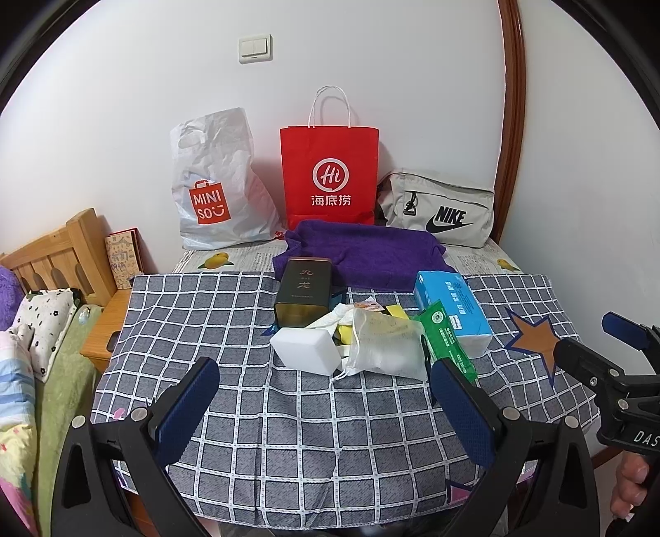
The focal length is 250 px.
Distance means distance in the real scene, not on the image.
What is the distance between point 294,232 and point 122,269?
69.6cm

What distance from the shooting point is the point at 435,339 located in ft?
1.032

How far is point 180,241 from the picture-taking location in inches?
29.51

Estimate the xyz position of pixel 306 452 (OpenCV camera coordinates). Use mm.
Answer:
(-21, 185, 239)

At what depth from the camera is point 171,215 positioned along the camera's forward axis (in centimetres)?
69.2

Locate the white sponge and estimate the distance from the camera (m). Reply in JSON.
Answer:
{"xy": [305, 347], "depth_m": 0.289}

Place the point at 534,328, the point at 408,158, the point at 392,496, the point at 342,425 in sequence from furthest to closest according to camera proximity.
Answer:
the point at 408,158 > the point at 534,328 > the point at 342,425 > the point at 392,496

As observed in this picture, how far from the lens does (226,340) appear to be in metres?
0.373

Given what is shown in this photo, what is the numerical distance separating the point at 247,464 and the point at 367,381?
187 mm

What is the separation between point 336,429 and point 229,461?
0.135m

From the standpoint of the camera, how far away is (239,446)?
244 mm

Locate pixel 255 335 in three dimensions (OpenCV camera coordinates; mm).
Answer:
(-109, 76, 383)

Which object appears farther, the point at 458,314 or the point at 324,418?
the point at 458,314

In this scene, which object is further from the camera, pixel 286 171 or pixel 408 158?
pixel 408 158

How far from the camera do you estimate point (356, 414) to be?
28.0 centimetres

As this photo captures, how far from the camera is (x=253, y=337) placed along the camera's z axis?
380 millimetres

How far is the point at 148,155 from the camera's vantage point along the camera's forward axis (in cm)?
55.8

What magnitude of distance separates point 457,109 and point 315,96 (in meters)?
0.433
